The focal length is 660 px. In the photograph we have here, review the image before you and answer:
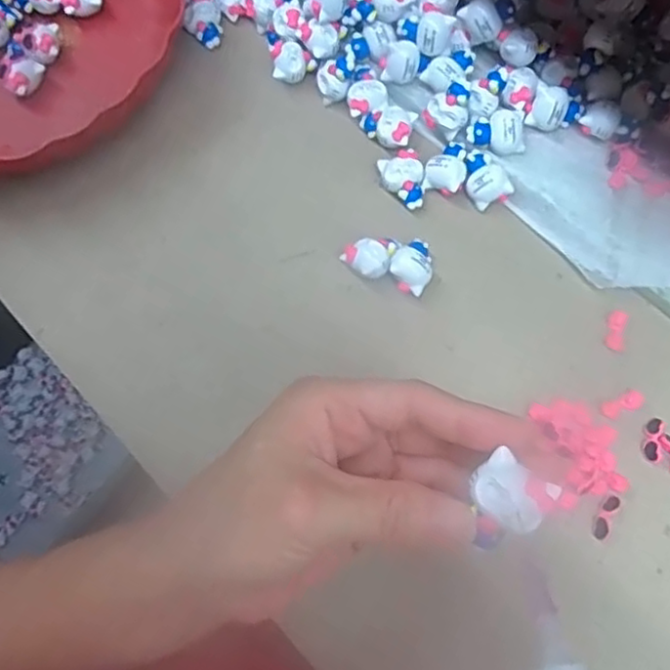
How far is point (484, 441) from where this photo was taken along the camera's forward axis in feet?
0.724

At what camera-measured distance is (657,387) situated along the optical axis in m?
0.357

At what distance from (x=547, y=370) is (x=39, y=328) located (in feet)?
0.962

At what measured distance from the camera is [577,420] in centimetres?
35.4

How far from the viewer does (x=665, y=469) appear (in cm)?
34.5

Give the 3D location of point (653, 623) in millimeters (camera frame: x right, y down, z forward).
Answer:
(161, 145, 330)

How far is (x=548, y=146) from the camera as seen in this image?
15.42 inches

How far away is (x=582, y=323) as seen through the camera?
1.222 ft

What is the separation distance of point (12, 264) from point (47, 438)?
0.765 metres

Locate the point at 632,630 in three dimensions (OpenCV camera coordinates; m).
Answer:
(0.150, 0.148, 0.330)

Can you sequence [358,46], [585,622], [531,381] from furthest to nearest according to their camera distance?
1. [358,46]
2. [531,381]
3. [585,622]

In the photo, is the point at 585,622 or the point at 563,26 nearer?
the point at 585,622

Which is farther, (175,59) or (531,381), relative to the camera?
(175,59)

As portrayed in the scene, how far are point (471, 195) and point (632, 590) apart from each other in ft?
0.763

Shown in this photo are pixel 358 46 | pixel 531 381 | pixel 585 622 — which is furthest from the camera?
pixel 358 46

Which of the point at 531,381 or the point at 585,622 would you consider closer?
the point at 585,622

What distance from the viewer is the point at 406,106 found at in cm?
41.1

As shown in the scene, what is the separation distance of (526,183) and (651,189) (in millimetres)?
73

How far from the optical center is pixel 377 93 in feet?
1.341

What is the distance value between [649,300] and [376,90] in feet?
0.688

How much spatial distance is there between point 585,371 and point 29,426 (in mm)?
976

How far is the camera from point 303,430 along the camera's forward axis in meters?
0.230

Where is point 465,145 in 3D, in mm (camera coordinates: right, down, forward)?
(81, -117, 394)
